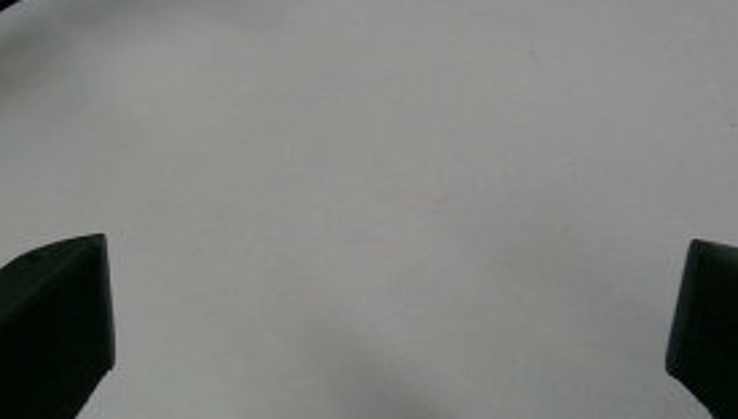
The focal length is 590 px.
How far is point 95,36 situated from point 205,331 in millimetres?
293

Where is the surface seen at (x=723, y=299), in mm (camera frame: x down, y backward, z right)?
(12, -83, 49)

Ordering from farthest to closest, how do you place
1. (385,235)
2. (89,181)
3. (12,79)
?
1. (12,79)
2. (89,181)
3. (385,235)

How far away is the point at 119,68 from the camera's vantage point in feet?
1.174

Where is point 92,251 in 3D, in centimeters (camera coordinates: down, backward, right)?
(0.6, -8.6, -4.2)

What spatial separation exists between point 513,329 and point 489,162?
0.224 ft

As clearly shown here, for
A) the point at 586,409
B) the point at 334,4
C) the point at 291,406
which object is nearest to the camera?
the point at 586,409

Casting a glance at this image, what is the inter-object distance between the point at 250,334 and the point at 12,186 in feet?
0.646

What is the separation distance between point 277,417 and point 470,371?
0.060m

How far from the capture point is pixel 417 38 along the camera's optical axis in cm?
28.1

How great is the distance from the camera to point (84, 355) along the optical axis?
0.271 ft

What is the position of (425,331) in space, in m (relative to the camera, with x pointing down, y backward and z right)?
(0.037, -0.180, 0.017)

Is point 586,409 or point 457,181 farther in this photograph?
point 457,181

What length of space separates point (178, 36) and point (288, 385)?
26.1cm

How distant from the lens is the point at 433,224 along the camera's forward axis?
20.7 centimetres

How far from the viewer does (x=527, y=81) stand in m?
0.239

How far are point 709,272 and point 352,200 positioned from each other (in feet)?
0.496

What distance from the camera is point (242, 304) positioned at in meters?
0.208

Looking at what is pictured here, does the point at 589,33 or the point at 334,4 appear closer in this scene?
the point at 589,33

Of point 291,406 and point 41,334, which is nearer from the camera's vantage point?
point 41,334

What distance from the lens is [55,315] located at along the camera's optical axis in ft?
0.247

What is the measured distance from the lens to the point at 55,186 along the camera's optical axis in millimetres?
293

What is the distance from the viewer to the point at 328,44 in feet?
0.990
